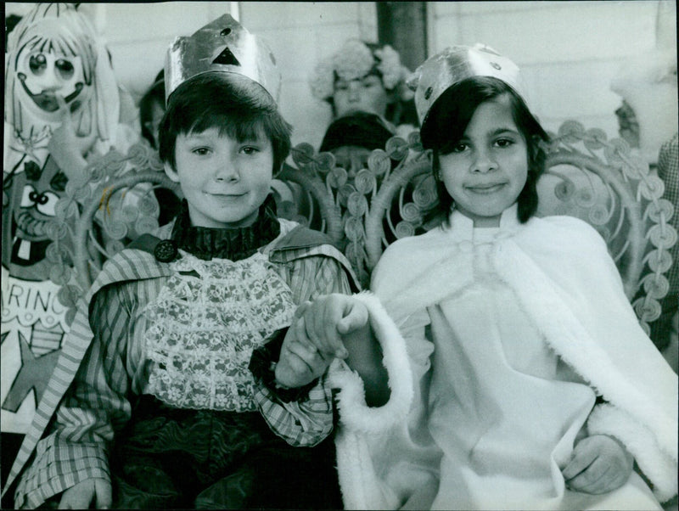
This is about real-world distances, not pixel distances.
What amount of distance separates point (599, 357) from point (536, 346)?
0.32ft

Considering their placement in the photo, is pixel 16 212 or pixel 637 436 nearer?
pixel 637 436

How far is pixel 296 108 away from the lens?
5.27 feet

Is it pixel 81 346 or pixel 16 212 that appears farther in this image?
pixel 16 212

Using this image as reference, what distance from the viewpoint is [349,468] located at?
1.20 m

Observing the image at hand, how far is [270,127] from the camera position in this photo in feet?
4.34

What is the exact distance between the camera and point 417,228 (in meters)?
1.44

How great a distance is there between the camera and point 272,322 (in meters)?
1.27

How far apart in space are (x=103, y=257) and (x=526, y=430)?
0.84 metres

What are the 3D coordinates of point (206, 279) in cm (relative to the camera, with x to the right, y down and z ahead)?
(-22, 4, 128)

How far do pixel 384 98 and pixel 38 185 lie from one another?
725 mm

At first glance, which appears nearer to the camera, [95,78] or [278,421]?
[278,421]

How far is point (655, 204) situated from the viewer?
1.41 m

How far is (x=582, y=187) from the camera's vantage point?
1455 mm

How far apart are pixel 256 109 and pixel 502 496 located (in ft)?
2.36

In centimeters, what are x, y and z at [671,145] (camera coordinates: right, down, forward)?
(62, -21, 148)

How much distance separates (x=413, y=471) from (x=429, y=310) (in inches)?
10.3

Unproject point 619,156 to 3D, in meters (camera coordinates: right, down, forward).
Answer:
(0.51, -0.18, 1.43)

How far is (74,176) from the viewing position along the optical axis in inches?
61.5

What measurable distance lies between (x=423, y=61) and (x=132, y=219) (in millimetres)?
632

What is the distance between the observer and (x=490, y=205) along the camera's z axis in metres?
1.31
